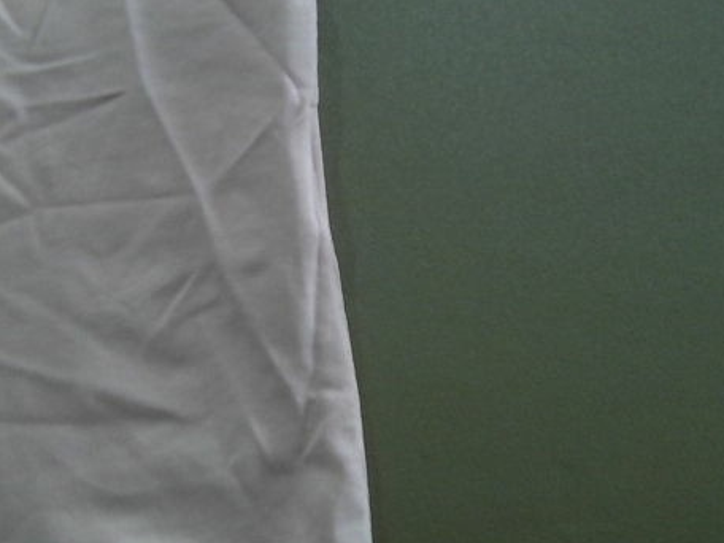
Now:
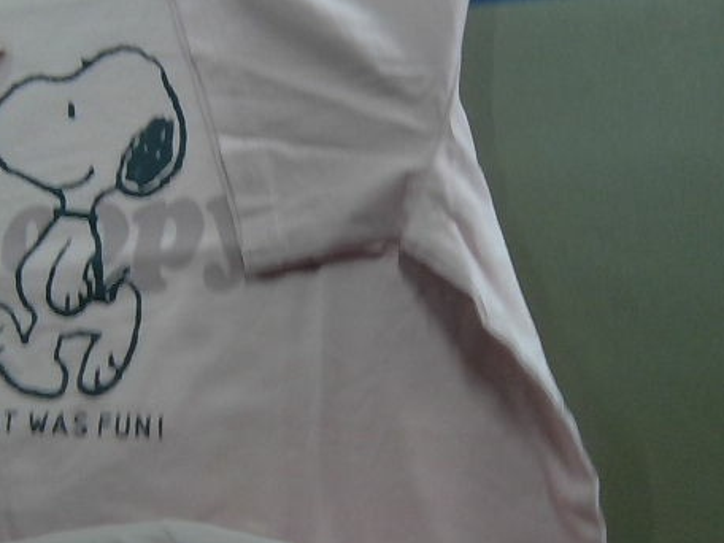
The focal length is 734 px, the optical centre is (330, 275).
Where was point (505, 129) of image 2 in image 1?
out of view
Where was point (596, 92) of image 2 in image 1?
out of view
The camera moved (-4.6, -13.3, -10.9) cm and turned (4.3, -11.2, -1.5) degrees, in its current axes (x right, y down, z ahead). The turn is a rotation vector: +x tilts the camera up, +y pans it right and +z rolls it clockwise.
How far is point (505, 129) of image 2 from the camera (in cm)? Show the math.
Match in image 1: out of view, so can't triangulate
Depth ≈ 31.9 cm
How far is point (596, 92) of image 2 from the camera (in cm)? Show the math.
Match in image 1: out of view, so can't triangulate
Depth ≈ 31.1 cm
